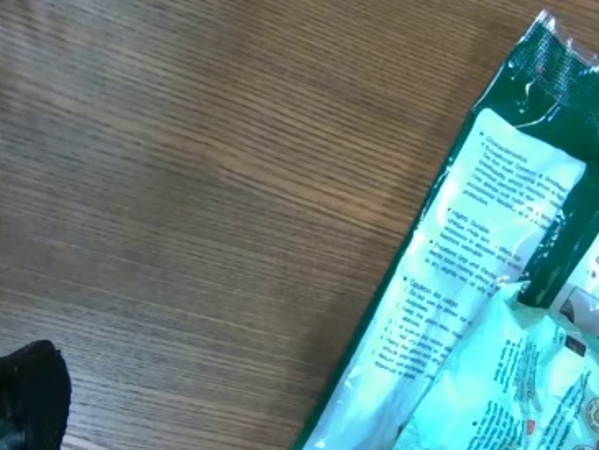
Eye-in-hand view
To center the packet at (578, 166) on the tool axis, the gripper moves 9 cm to the right and 2 cm down.
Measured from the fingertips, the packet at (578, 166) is 17 cm away.
